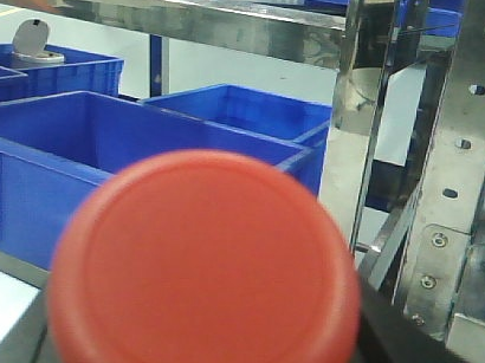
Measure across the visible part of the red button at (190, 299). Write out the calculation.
Actual size ≈ 4.0 cm
Endpoints: (47, 299), (360, 299)
Size in pixels = 360 - 47 = 313 px
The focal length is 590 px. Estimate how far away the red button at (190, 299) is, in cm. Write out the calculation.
Distance = focal length × actual size / size in pixels = 590 × 4.0 / 313 = 7.5 cm
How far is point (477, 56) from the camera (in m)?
0.469
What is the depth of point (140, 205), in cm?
7.9
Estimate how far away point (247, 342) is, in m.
0.076
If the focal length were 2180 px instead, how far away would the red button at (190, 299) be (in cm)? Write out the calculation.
Distance = focal length × actual size / size in pixels = 2180 × 4.0 / 313 = 27.9 cm
